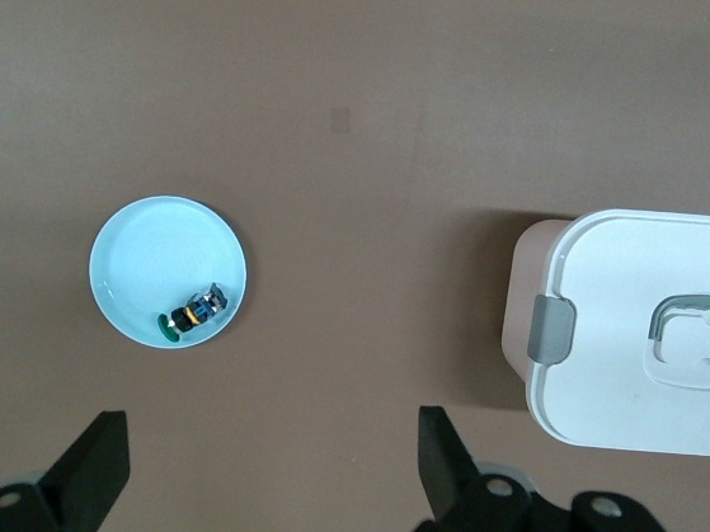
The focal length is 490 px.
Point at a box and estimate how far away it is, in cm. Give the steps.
Pixel: (628, 329)
Edges: (618, 210), (618, 448)
Size in pixels = 448 - 210 = 238 px
Real size ≈ 23.2 cm
Depth = focal length * real size / size in pixels = 490 * 23.2 / 238 = 47.8 cm
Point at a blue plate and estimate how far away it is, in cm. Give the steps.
Pixel: (145, 245)
Edges: (89, 272), (247, 272)
Size in pixels = 247 - 89 = 158 px
Real size ≈ 18.7 cm
Depth = focal length * real size / size in pixels = 490 * 18.7 / 158 = 58.0 cm
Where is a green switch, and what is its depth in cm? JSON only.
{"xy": [193, 310], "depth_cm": 56.9}
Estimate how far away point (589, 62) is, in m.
0.575
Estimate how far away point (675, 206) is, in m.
0.600
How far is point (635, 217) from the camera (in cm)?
44.4
